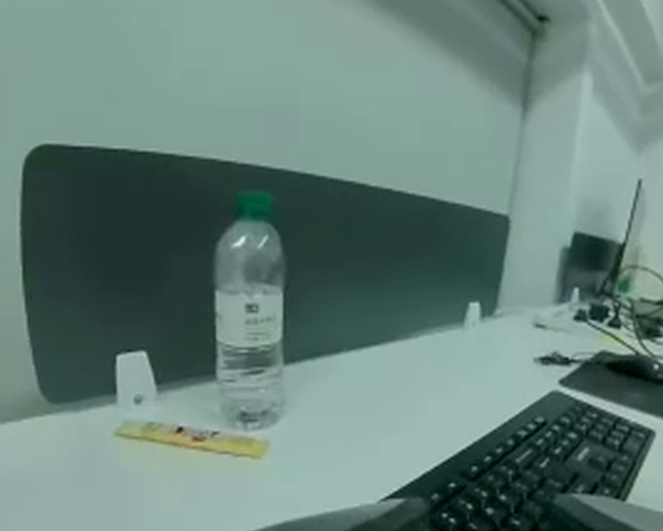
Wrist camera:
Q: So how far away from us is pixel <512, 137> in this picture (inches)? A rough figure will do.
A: 46
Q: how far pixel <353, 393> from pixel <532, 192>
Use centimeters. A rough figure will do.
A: 105
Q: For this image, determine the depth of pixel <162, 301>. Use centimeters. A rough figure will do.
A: 42
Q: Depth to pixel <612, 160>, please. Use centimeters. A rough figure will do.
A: 133
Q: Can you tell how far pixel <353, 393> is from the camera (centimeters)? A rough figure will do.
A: 45
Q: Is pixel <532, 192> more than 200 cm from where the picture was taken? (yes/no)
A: No
